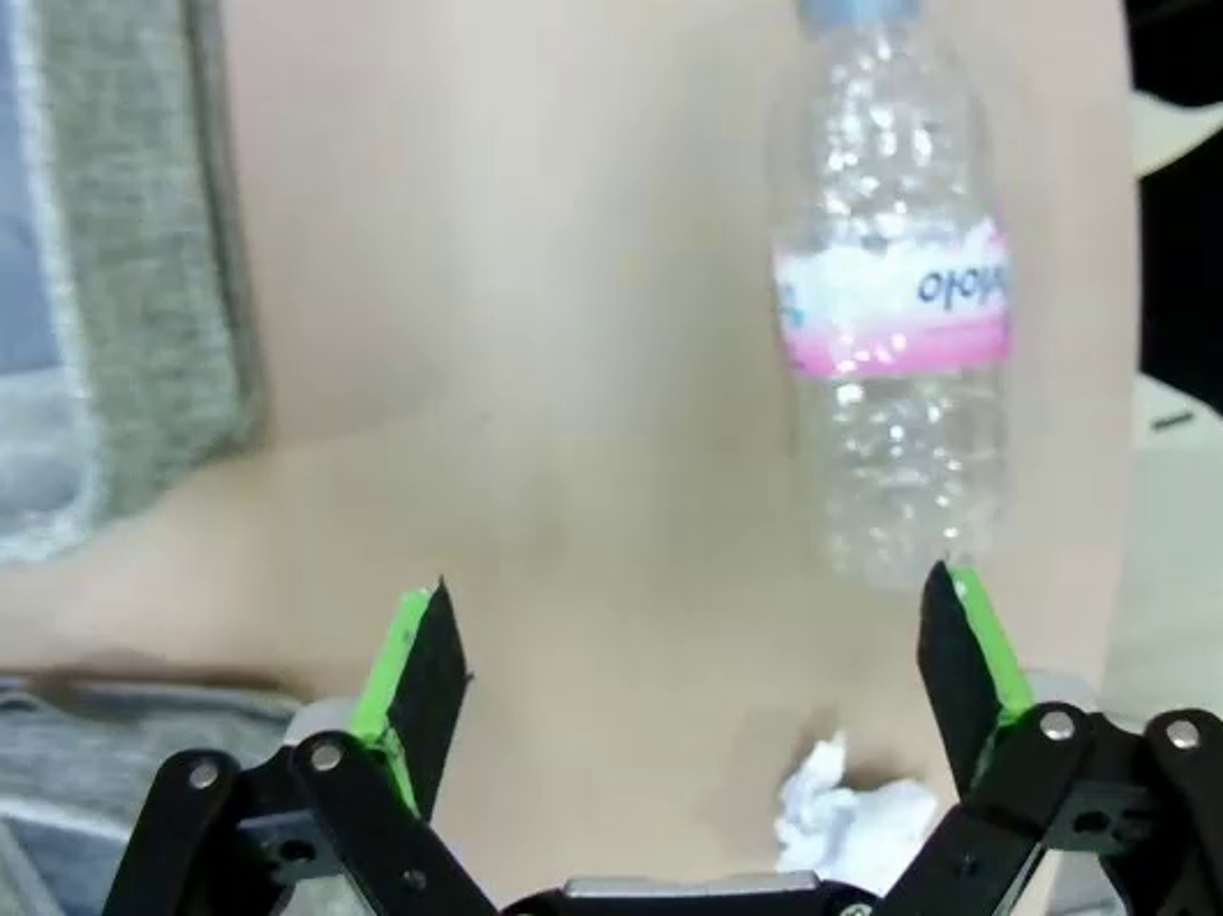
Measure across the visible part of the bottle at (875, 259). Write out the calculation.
Physical span ≈ 5.8 cm
Opposite edges: (773, 259), (1009, 259)
Apparent span = 1009 − 773 = 236 px
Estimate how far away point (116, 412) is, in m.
0.161
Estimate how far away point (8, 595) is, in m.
0.251
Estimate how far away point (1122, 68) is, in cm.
21.9
